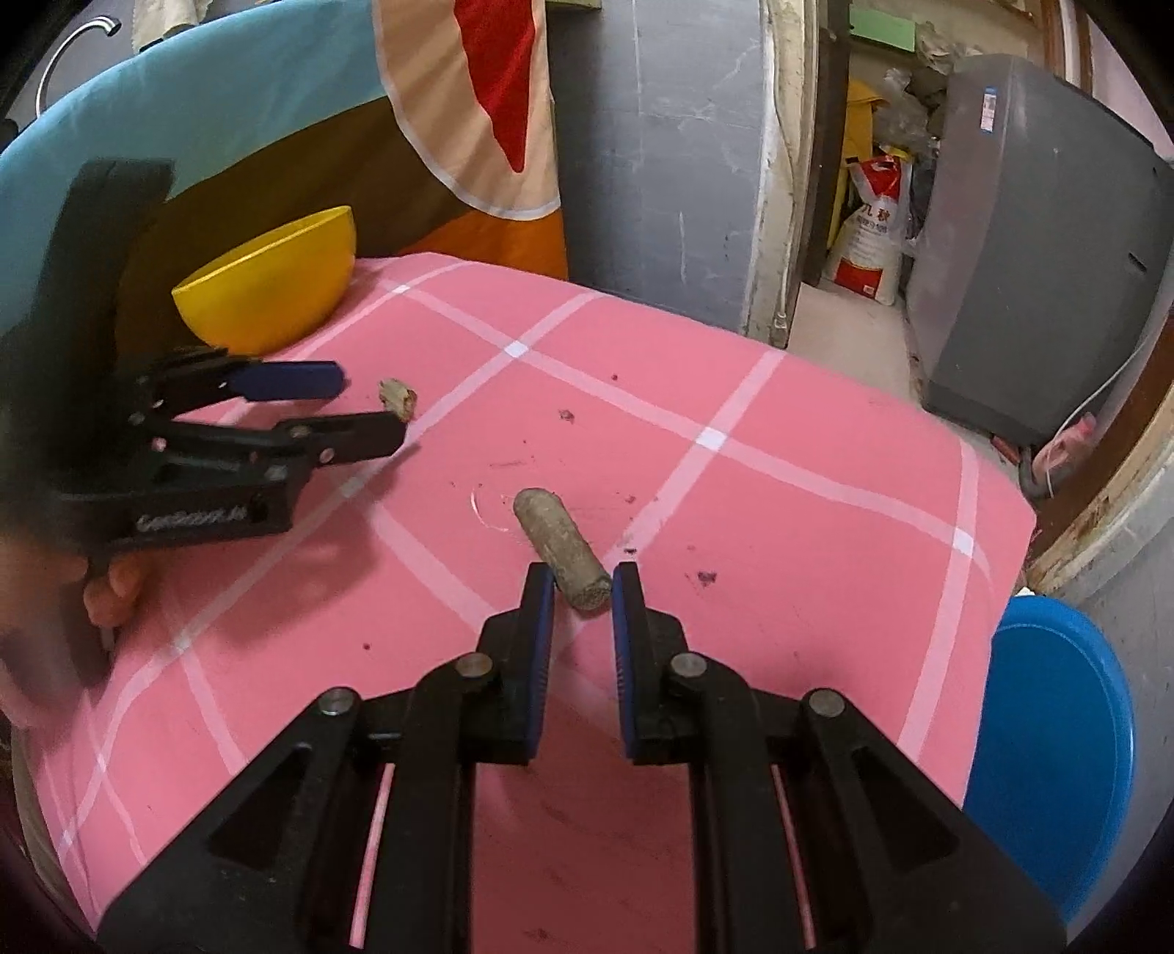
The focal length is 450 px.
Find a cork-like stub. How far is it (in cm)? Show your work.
Pixel: (562, 547)
Opposite edges: (524, 489), (602, 609)
Apparent span = √((602 - 524)² + (609 - 489)²) = 143 px
Actual span ≈ 4.2 cm
Distance = focal length · actual span / apparent span = 450 · 4.2 / 143 = 13.2 cm
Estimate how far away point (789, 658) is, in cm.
10.5
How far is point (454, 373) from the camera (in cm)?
20.5
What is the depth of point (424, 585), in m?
0.136
